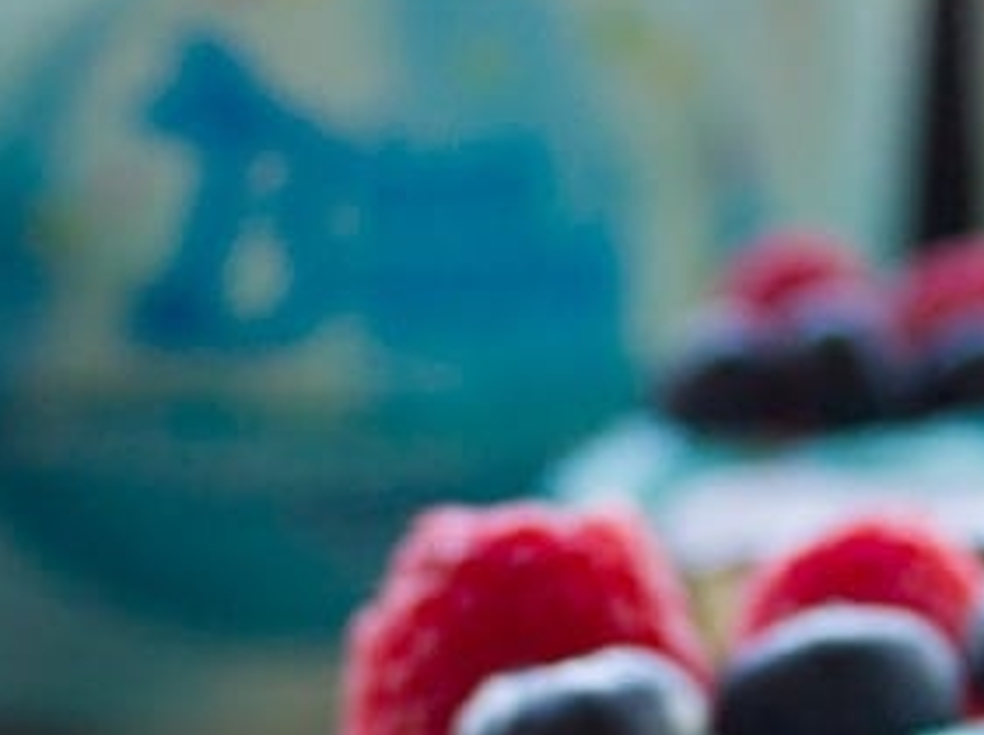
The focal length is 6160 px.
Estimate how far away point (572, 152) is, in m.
0.630
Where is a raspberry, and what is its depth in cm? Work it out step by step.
Position in the image: (495, 621)
Endpoints: (341, 708), (656, 540)
Size in the image = √((656 - 341)² + (708 - 540)²) = 357 px
Real size ≈ 2.6 cm
Depth = focal length · real size / size in the image = 6160 · 2.6 / 357 = 44.9 cm
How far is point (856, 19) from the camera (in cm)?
64.0
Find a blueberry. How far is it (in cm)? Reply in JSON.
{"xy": [576, 712], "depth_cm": 41.1}
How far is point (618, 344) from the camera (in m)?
0.638
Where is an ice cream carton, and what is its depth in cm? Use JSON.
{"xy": [222, 138], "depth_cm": 62.0}
